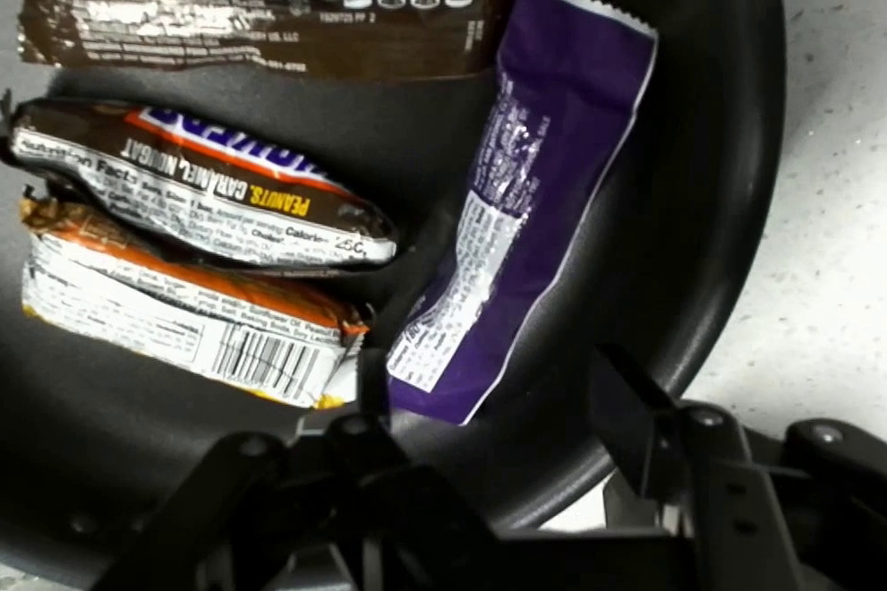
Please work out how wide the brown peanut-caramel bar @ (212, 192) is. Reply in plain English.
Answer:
The span of the brown peanut-caramel bar @ (212, 192) from edge to edge is 37 millimetres.
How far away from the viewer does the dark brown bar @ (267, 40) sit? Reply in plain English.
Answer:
The estimated depth of the dark brown bar @ (267, 40) from the camera is 164 millimetres.
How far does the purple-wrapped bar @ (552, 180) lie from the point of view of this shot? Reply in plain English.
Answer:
The distance from the camera to the purple-wrapped bar @ (552, 180) is 179 millimetres.
